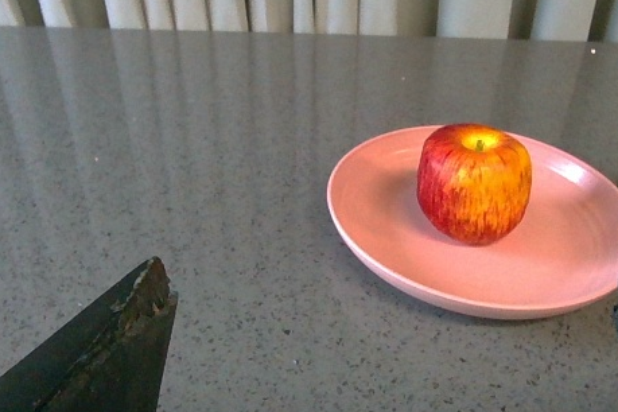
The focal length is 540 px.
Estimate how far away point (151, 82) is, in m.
0.579
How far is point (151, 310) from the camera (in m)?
0.087
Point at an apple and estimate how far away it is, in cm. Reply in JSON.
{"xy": [475, 167], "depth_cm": 30.8}
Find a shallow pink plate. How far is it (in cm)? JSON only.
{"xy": [556, 264], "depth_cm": 32.5}
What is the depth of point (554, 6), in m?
0.712
